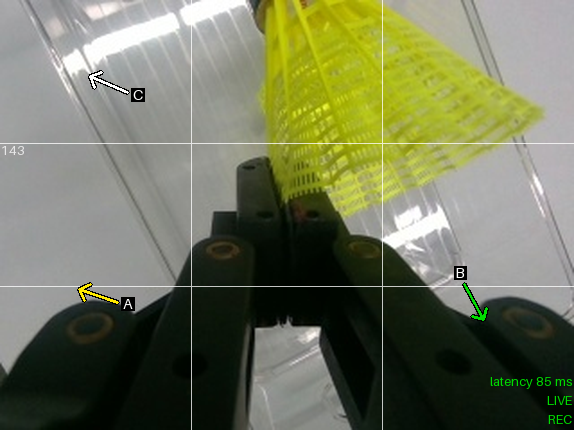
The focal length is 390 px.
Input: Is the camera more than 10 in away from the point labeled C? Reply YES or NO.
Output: NO
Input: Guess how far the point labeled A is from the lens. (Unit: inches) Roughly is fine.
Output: 8
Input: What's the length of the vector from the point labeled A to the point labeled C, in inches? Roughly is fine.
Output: 5
